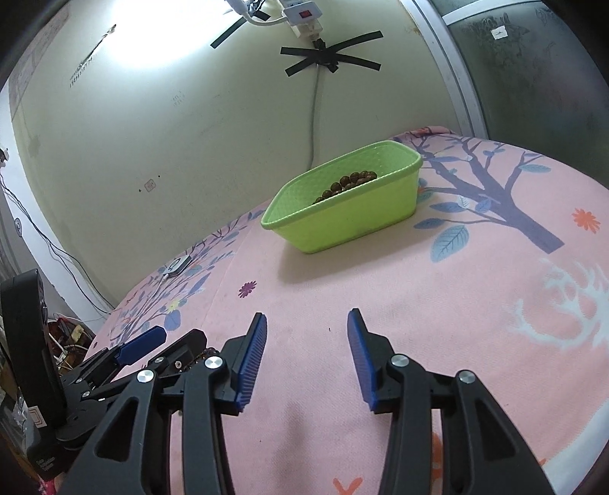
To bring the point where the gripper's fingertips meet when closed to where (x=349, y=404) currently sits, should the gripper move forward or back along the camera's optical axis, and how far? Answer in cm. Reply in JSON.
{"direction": "back", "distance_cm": 2.1}

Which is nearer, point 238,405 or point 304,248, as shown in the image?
point 238,405

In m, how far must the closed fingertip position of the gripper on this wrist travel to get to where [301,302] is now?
0.064

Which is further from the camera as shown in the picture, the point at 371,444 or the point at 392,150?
the point at 392,150

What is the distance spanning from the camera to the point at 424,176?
261 millimetres

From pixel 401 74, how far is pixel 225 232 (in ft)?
1.807

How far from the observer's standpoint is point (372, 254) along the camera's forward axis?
196 millimetres

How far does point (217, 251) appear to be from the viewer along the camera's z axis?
435 mm

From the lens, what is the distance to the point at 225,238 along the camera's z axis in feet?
1.624

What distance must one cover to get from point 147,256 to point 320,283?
2.039 feet

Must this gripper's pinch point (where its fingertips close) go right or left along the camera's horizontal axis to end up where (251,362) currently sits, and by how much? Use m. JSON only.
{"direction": "left", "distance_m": 0.024}

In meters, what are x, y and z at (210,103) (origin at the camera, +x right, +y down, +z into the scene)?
(-0.203, -0.330, 0.384)

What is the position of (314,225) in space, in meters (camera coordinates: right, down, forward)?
(0.008, -0.031, 0.210)

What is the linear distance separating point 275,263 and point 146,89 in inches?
20.65

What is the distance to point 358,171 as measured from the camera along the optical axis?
1.057ft

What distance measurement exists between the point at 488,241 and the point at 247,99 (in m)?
0.480

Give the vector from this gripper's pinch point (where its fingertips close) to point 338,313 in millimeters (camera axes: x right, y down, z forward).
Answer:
(22, 3, 35)

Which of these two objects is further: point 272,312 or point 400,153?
point 400,153

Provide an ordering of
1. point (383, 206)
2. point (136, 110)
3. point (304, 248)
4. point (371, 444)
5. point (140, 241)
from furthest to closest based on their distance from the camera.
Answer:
point (140, 241) > point (136, 110) > point (304, 248) > point (383, 206) > point (371, 444)

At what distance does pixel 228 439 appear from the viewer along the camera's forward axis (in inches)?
4.54

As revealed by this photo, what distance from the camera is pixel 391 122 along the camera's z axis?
419 mm

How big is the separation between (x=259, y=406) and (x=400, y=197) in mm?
199

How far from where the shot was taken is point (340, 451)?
0.289 feet

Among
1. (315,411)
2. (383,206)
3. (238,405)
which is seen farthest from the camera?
(383,206)

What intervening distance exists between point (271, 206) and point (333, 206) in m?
0.104

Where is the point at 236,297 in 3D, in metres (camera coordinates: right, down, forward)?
(-0.078, 0.043, 0.254)

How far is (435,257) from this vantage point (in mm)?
155
